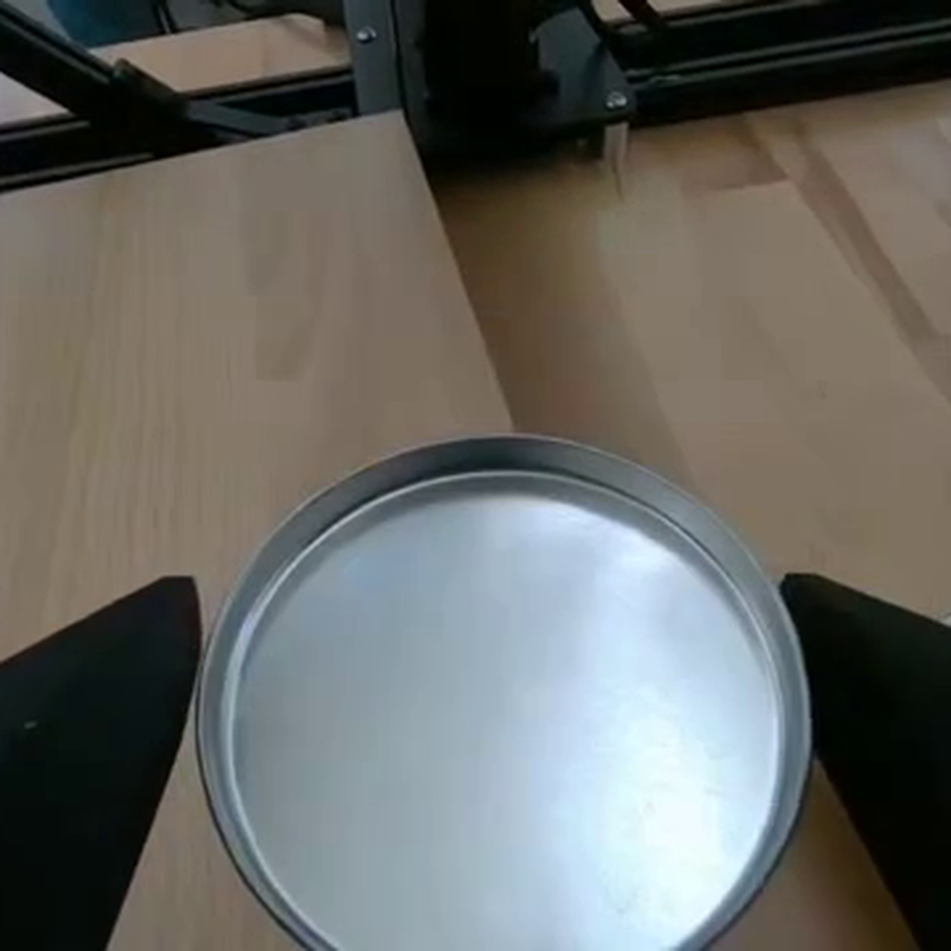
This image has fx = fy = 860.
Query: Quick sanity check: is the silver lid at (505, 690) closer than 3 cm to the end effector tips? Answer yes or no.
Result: yes
